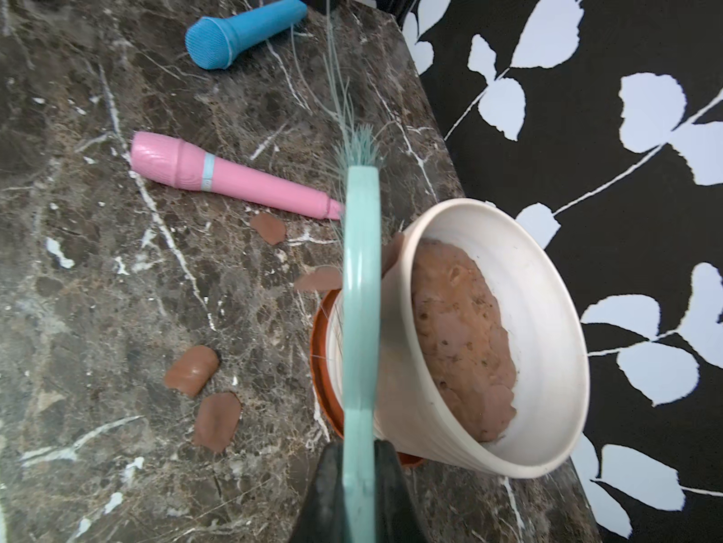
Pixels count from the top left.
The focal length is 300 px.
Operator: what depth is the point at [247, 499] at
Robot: ~26.0 cm
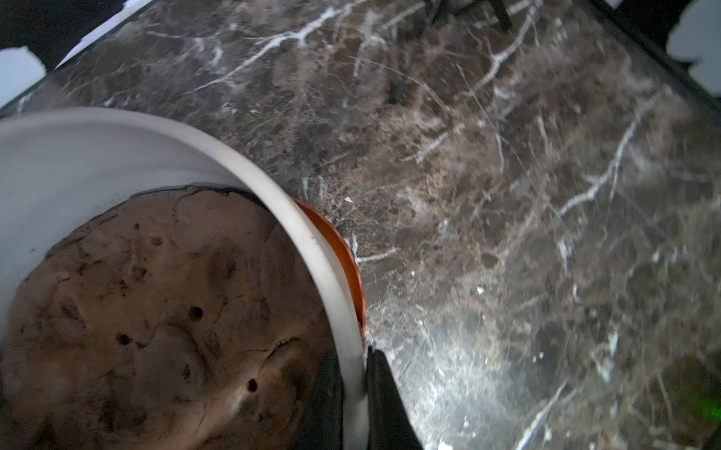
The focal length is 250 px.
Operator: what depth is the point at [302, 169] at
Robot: ~27.2 cm
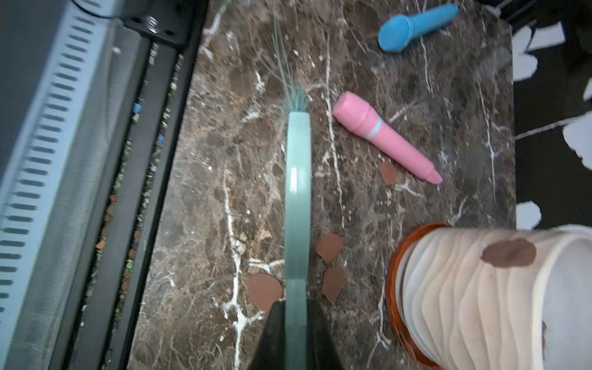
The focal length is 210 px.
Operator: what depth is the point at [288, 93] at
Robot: ~31.3 cm
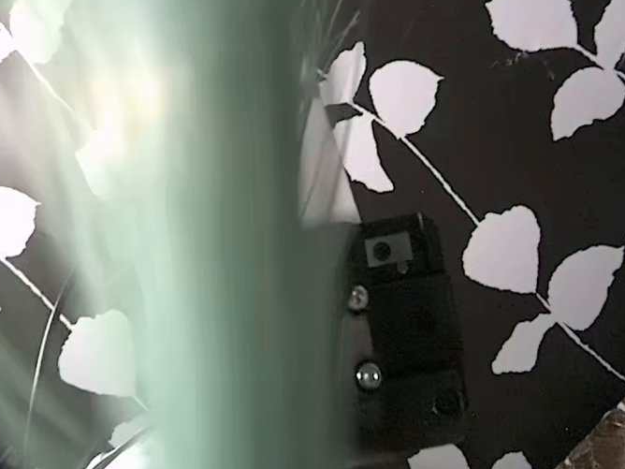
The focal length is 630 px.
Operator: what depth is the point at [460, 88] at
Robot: ~68.8 cm
